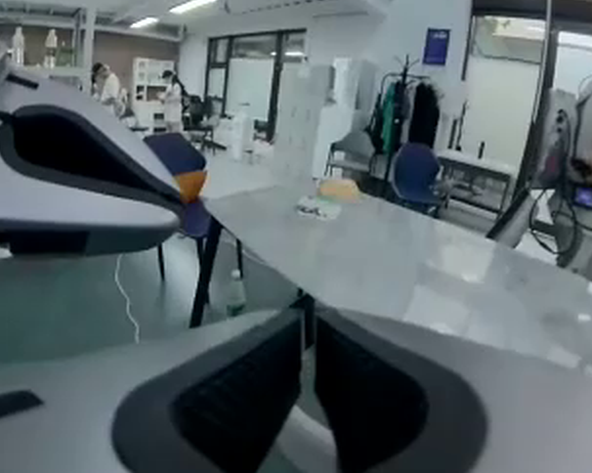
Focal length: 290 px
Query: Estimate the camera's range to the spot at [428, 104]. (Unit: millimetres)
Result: 2857
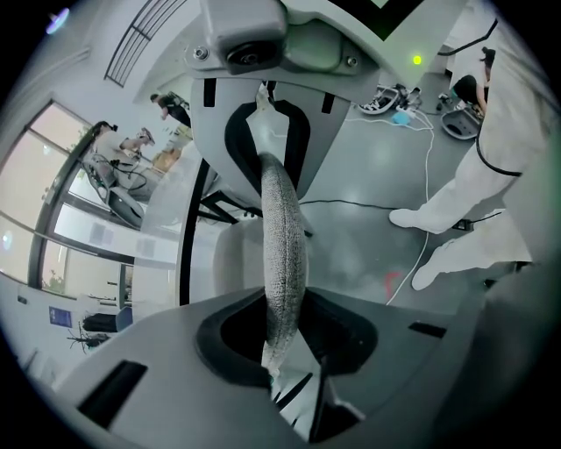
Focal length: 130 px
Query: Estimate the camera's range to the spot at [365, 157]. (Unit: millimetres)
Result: 858
